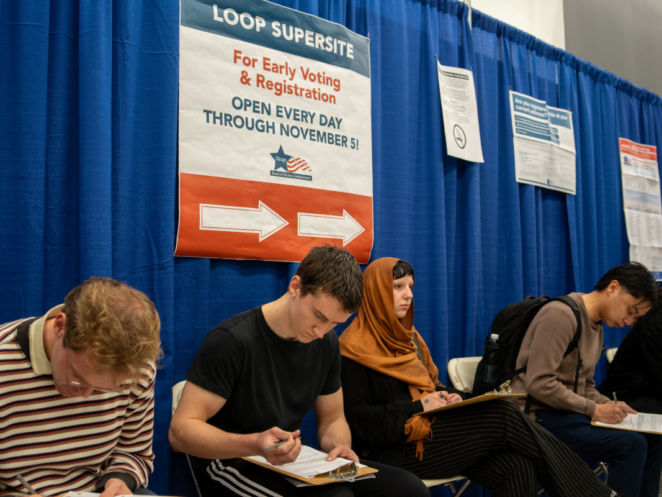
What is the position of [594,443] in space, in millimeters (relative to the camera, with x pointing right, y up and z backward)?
(1256, -930, -2528)

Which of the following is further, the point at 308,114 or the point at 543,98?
the point at 543,98

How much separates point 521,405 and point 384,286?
96cm

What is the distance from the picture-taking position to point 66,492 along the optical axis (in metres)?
1.23

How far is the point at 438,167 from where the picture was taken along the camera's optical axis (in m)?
3.12

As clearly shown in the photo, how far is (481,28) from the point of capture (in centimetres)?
354

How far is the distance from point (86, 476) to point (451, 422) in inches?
53.5

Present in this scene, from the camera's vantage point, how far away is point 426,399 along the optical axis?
2.19 metres

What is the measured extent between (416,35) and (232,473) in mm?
2600

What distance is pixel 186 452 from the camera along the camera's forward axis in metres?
1.58

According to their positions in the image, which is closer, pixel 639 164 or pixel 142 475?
pixel 142 475

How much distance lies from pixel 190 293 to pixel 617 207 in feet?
12.3

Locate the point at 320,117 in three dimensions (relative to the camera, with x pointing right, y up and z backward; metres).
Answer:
(-0.05, 0.64, -2.57)

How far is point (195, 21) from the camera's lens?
85.4 inches

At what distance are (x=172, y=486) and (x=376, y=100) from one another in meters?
2.11

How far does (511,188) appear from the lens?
358cm

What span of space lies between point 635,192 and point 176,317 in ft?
13.5

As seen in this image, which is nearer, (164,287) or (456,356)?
(164,287)

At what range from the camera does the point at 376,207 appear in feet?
9.26

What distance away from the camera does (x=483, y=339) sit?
332 cm

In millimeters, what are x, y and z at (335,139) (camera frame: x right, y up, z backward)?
(21, 544, -2609)

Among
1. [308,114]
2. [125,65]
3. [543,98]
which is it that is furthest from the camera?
[543,98]

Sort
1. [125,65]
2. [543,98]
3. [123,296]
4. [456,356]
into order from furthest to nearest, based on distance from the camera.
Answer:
[543,98], [456,356], [125,65], [123,296]
